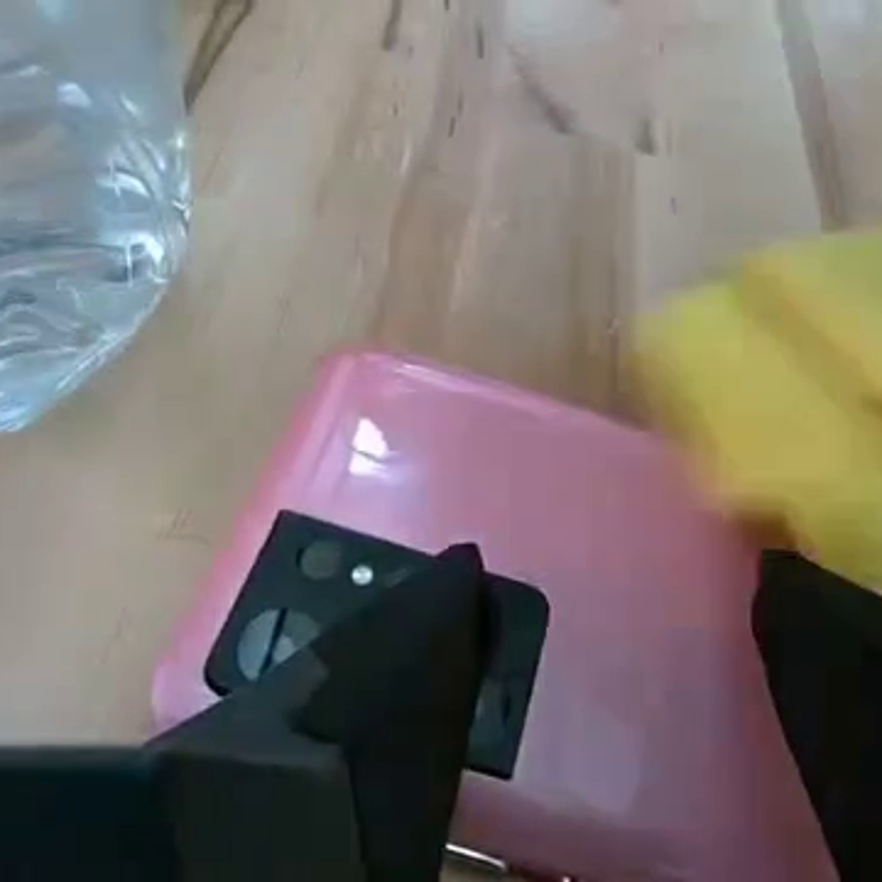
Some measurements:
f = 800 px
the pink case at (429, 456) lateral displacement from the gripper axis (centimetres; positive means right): -2.9
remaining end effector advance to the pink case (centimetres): 2.0
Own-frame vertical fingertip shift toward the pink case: up
